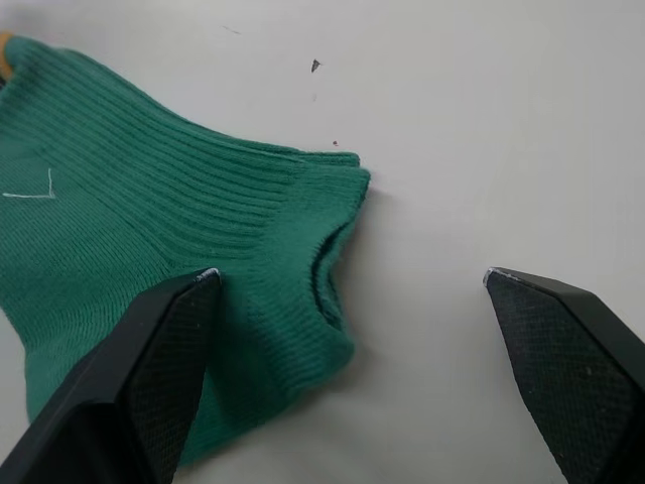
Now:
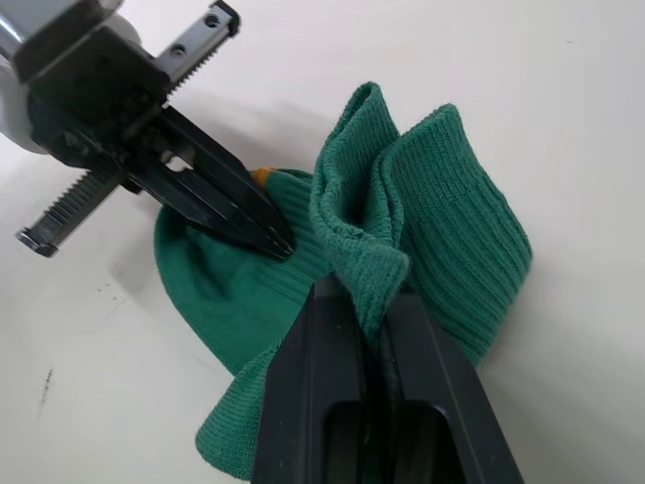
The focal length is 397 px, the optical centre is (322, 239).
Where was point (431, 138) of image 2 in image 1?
moved
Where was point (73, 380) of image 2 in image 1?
out of view
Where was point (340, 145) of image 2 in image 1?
moved
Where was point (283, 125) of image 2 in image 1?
out of view
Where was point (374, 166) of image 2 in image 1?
moved
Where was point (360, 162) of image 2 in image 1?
moved
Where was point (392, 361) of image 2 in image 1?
on the gripper
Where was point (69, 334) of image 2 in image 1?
out of view
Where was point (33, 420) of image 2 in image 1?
out of view
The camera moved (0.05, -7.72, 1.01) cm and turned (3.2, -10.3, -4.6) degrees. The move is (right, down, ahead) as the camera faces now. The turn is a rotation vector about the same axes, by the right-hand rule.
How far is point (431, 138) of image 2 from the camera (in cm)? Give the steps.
In image 1: it moved, so can't triangulate
Estimated depth ≈ 10.4 cm
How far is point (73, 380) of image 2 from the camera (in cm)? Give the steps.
In image 1: out of view, so can't triangulate
Estimated depth ≈ 17.9 cm
